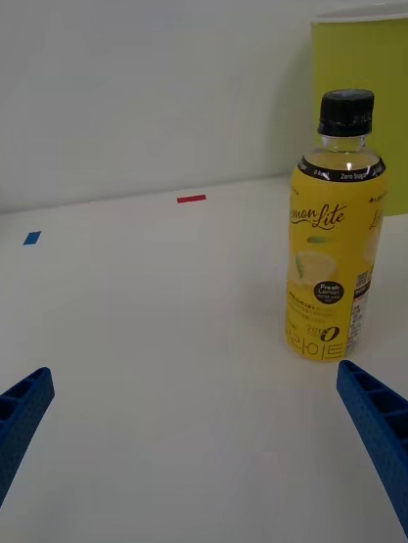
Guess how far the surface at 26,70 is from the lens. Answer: About 528 millimeters
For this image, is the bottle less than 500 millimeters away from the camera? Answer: Yes
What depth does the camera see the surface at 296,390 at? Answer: About 305 millimeters
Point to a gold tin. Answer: I can't answer that: there isn't a gold tin in the photo.
